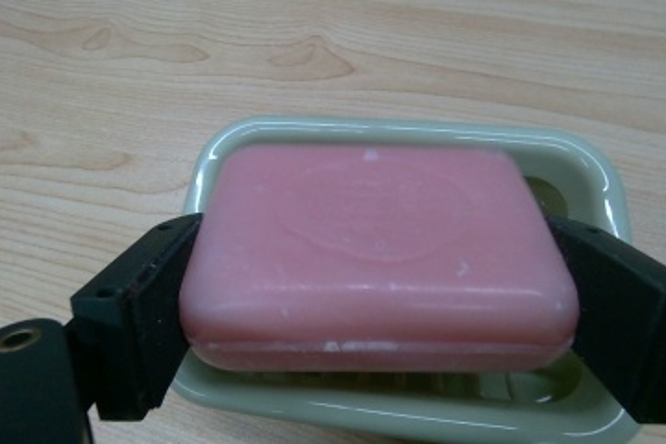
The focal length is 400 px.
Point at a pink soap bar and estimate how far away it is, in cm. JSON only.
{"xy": [378, 263], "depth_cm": 7.6}
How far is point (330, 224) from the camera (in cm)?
8.2
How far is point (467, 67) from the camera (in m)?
0.17
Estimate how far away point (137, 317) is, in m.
0.07
